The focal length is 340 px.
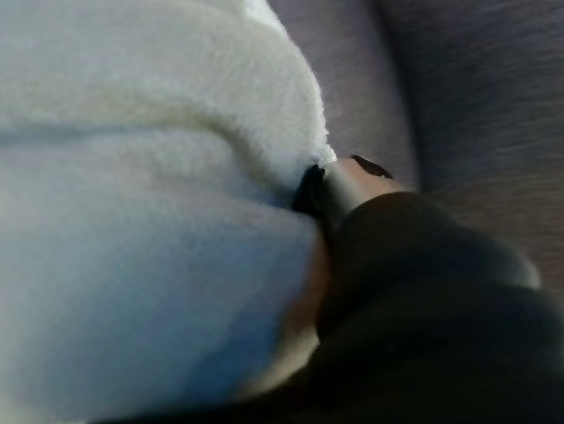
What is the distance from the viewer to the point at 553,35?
585mm

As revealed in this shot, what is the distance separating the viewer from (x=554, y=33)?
1.915 ft

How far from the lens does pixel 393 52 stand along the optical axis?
2.174 ft

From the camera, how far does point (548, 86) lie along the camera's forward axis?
0.589m

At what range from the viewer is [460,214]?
0.551 m
